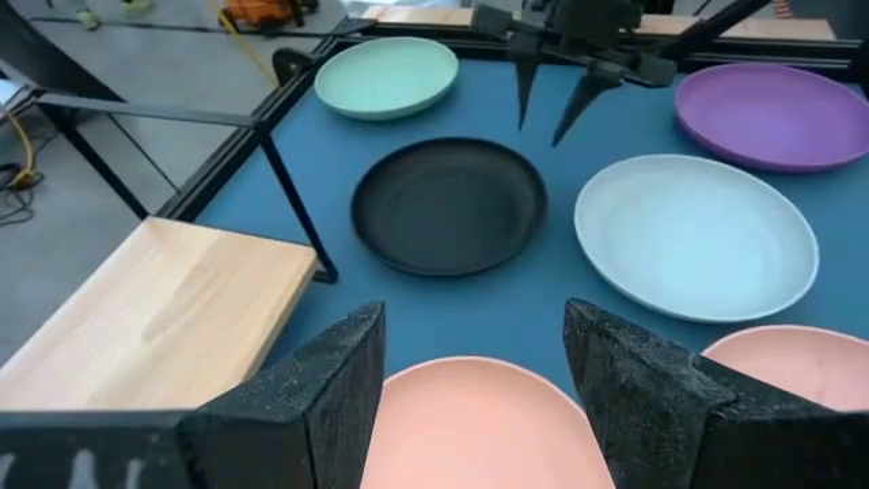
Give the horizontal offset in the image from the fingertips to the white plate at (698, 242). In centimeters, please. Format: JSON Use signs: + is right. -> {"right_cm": 22.8}
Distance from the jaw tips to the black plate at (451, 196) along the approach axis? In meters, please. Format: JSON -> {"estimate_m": 0.364}
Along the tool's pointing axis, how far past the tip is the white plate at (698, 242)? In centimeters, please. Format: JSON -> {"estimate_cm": 28.3}
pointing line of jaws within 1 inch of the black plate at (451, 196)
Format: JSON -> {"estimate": false}
